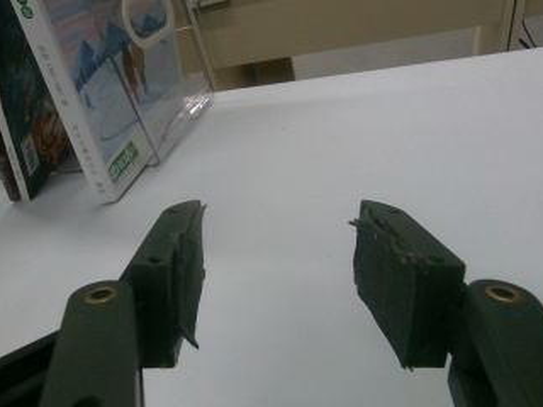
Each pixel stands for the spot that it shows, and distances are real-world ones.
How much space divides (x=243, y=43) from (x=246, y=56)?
0.060 m

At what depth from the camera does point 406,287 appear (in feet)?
0.244

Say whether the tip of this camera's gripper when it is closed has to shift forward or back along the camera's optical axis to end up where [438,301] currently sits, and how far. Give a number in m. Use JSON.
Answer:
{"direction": "back", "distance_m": 0.041}

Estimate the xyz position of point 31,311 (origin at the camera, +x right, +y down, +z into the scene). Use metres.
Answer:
(-0.151, 0.068, 0.222)

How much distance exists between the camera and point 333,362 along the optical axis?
157 mm

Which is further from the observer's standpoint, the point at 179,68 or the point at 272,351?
the point at 179,68

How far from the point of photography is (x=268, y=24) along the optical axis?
150.8 centimetres

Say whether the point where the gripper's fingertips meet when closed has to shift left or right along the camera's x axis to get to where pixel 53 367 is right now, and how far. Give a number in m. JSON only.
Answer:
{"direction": "left", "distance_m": 0.032}

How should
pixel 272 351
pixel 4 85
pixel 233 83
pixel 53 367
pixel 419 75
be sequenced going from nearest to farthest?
pixel 53 367, pixel 272 351, pixel 4 85, pixel 419 75, pixel 233 83

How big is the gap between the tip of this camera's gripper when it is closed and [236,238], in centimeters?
12.3

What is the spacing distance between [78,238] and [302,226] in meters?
0.173

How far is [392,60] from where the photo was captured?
82.73 inches

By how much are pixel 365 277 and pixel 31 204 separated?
13.69 inches

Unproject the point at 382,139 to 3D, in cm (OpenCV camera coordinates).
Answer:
(8.3, -4.8, 28.3)

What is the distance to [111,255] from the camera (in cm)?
24.8

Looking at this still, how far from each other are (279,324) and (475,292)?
12.1cm

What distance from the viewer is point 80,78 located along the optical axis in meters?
0.245

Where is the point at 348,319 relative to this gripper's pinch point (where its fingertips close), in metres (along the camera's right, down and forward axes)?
(0.034, 0.046, 0.059)

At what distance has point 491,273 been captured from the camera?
0.174 metres

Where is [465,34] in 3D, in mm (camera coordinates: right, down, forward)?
(986, -862, 1939)

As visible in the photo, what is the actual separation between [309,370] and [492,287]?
4.15 inches

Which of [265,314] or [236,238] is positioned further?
[236,238]

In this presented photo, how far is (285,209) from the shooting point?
0.244 meters

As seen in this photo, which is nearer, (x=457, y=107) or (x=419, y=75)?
(x=457, y=107)

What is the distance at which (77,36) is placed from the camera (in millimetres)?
239

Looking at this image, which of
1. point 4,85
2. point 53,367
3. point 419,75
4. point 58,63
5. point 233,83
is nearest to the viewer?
point 53,367

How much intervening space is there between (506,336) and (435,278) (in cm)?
1.5
